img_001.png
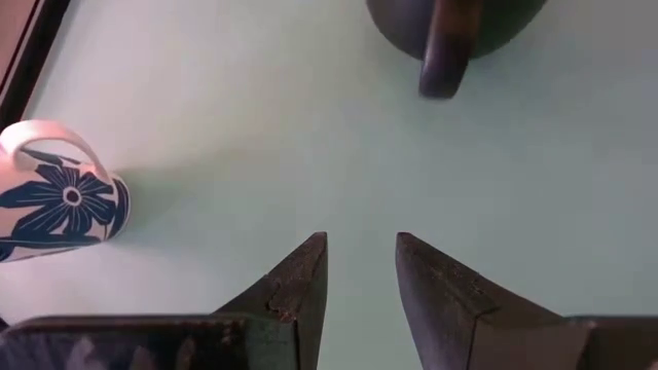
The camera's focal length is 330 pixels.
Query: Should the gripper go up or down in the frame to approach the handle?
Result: Up.
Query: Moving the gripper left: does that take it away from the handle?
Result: No.
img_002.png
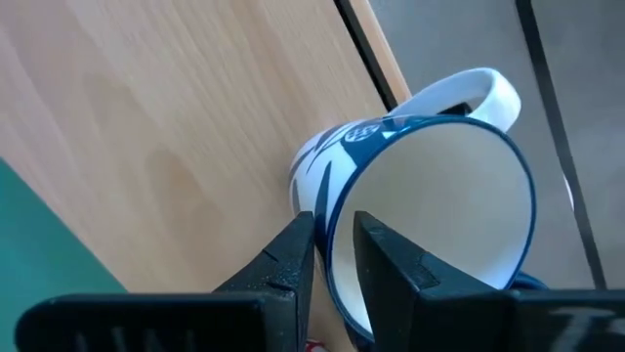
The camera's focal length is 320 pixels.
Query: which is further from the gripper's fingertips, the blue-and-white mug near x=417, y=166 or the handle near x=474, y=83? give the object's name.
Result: The handle.
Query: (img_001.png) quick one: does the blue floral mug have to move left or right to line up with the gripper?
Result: Right.
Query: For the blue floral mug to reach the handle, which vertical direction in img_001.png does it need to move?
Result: Up.
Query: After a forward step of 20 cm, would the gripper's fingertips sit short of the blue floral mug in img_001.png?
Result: No.
